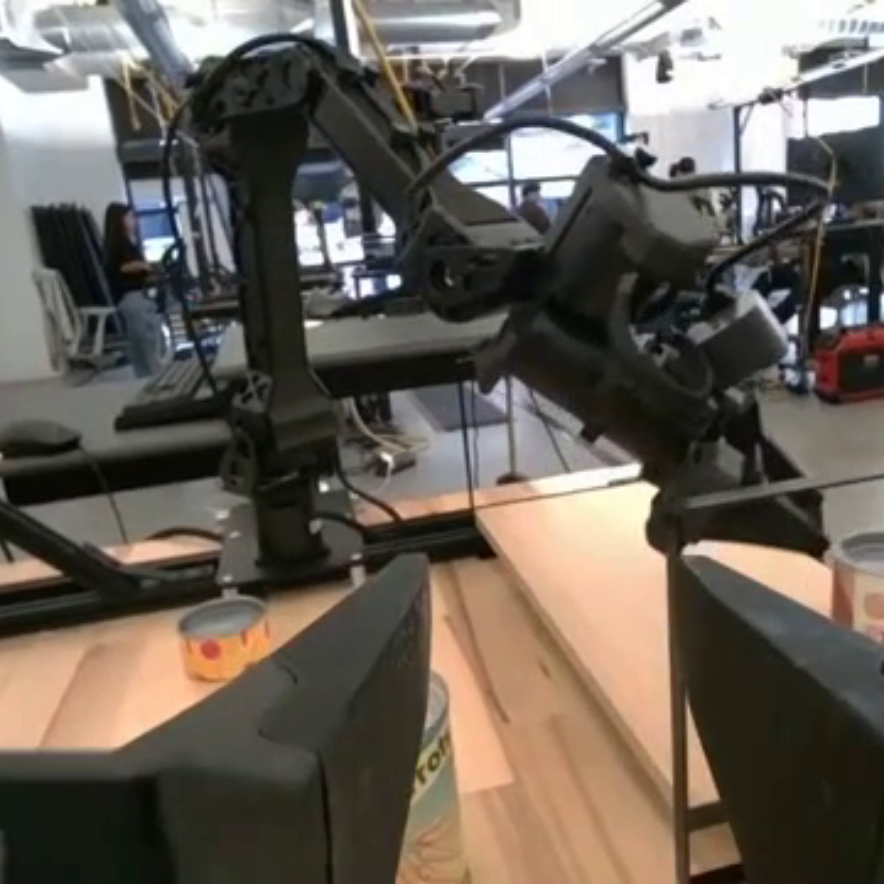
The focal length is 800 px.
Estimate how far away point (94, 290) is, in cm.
487.7
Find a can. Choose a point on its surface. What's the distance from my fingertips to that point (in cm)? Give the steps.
Where the fingertips would meet: pixel (567, 582), depth ≈ 10.9 cm
Can: pixel (224, 629), depth ≈ 56.0 cm
Forward = object depth − fingertip depth = 56.0 − 10.9 = 45.1 cm
Right of the fingertips ≈ -19.8 cm
Down from the fingertips ≈ 11.0 cm
Distance = √(forward² + right² + down²) = √(45.1² + (-19.8)² + 11.0²) = 50.5 cm
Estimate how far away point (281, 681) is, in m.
0.069
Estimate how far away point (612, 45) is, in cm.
473.8
